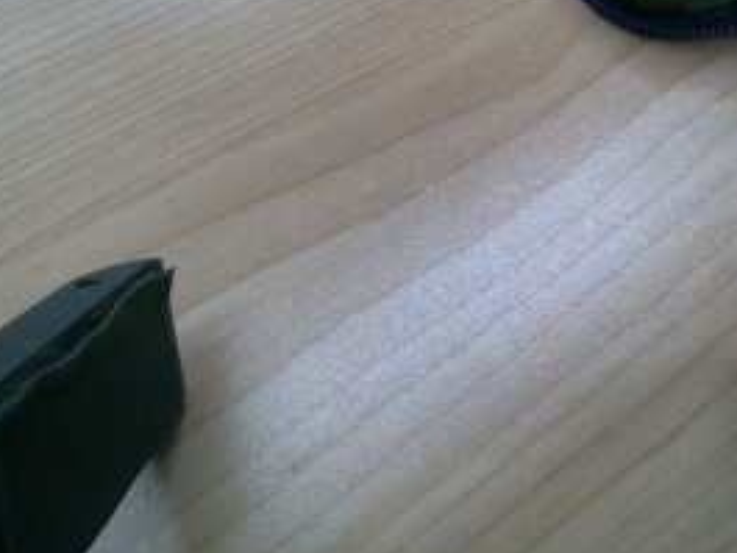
depth reading for the point at (335, 515) = 9.1cm.
the point at (123, 476) depth value = 7.6cm.
the point at (490, 6) camera range = 12.8cm.
